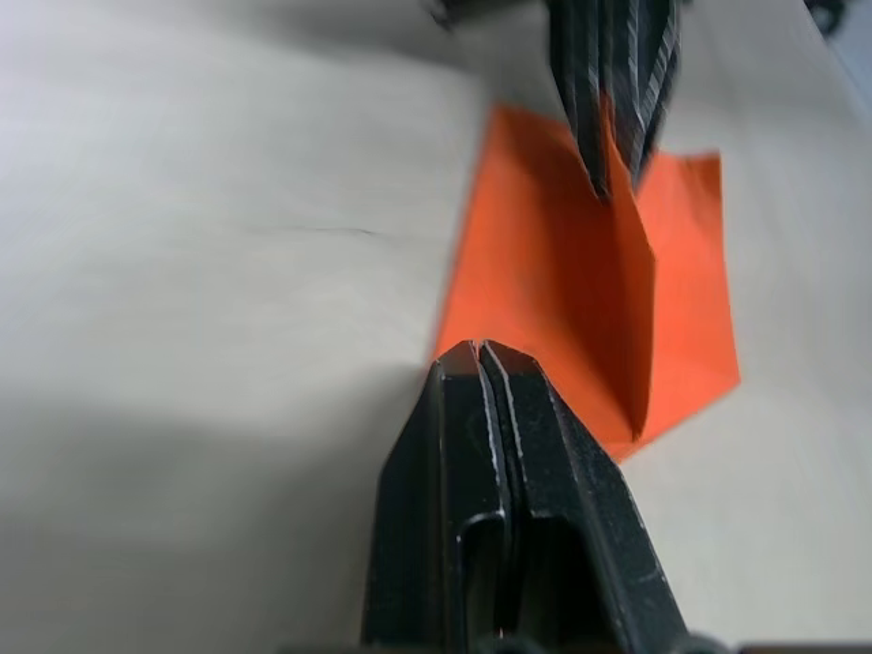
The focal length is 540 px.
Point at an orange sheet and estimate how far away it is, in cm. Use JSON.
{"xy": [651, 357], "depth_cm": 11.3}
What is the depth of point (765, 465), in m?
0.107
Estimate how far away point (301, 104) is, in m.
0.142
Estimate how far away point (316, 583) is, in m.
0.083
